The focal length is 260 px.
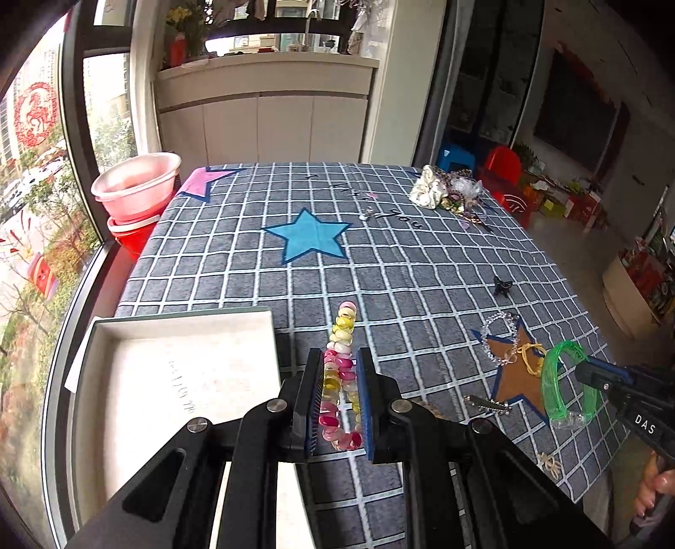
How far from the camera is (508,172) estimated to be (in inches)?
56.74

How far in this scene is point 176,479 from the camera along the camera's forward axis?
0.131 ft

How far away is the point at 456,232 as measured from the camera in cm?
42.9

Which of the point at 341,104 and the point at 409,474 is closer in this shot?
the point at 409,474

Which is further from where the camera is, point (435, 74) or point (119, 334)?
point (435, 74)

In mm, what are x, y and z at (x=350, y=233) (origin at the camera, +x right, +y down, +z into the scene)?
(14, -83, 383)

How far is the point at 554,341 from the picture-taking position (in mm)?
284

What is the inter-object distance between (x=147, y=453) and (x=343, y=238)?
35.7 centimetres

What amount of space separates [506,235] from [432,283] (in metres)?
0.29

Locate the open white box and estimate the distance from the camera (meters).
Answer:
(177,372), 0.204 meters

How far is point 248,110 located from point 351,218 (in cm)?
111.8

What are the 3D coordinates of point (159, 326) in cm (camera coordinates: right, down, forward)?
(-18.2, 3.7, 21.4)

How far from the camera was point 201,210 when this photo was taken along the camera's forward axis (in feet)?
1.28

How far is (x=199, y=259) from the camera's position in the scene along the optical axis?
0.31 m

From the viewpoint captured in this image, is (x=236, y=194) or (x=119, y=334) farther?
(x=236, y=194)

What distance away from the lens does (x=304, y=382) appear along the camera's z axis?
8.4cm

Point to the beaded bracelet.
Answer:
(343, 338)

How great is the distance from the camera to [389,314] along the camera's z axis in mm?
288

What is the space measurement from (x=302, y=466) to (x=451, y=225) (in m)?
0.44
